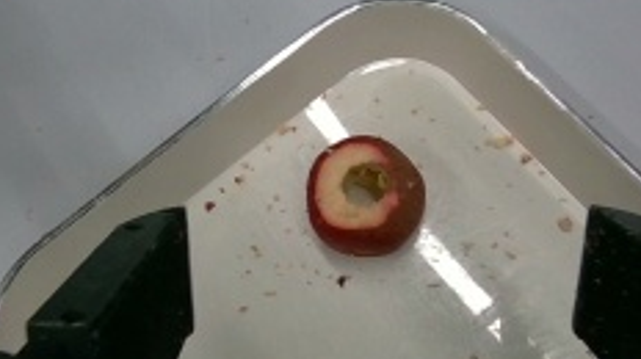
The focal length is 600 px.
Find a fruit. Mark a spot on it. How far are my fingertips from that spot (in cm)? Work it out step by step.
Where the fingertips would meet: at (378, 236), depth ≈ 11.2 cm
Fruit: at (366, 183), depth ≈ 14.2 cm
Forward = object depth - fingertip depth = 14.2 - 11.2 = 3.0 cm
Right of the fingertips ≈ 0.0 cm
Down from the fingertips ≈ -1.1 cm
Total distance = √(forward² + right² + down²) = √(3.0² + 0.0² + (-1.1)²) = 3.2 cm
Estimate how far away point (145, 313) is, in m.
0.079
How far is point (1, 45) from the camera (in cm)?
19.4
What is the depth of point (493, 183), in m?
0.155
